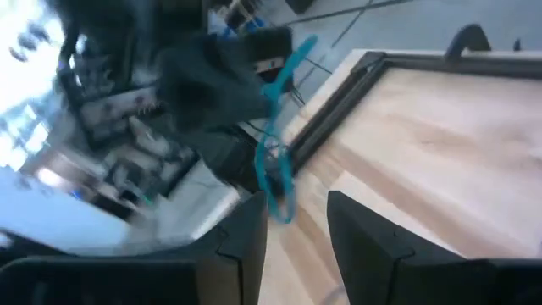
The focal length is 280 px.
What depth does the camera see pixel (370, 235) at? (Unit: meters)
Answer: It's roughly 0.070 meters from the lens.
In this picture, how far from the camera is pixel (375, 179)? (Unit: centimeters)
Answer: About 42.8 centimeters from the camera.
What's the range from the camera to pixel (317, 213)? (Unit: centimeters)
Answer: Close to 47.4 centimeters.
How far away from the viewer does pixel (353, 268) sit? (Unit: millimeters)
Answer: 81 millimeters or so.
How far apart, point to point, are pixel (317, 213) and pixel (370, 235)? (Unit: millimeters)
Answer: Estimated: 416 millimeters.
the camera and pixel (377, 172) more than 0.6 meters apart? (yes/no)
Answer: No.
